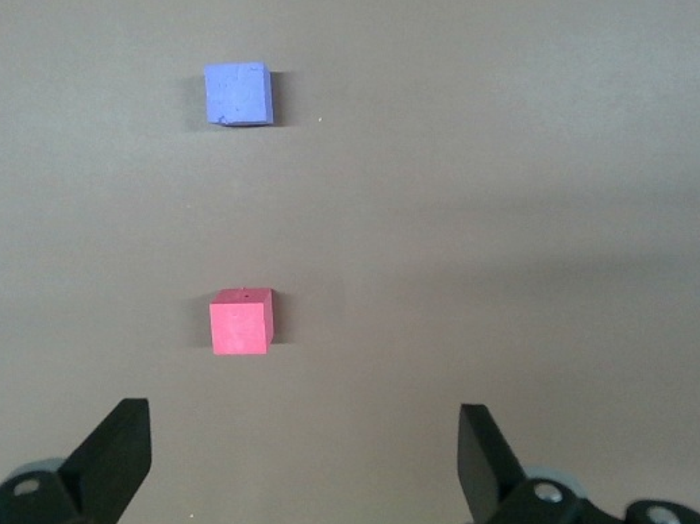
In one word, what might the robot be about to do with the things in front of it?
Grasping
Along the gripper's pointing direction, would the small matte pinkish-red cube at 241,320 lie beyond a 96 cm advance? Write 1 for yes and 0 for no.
0
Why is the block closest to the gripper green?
It's pink, not green.
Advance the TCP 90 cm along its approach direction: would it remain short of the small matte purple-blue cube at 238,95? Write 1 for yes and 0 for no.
0
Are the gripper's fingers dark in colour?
Yes, both of the gripper's fingers are black.
